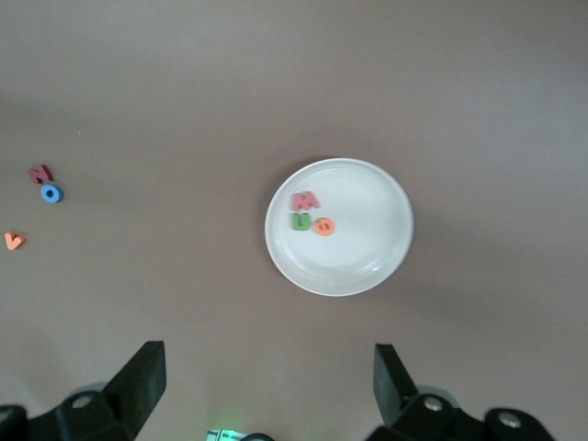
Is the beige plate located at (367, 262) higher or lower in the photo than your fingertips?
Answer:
The beige plate located at (367, 262) is higher in the photo.
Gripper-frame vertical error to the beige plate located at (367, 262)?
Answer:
Move 3.9 centimetres down.
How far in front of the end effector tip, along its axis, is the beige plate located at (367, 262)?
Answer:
Roughly 34.7 centimetres ahead of the tips.
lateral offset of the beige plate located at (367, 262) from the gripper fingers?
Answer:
11.8 centimetres to the right, approximately.
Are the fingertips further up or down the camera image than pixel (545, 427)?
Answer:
In the camera image, the fingertips appear further up.
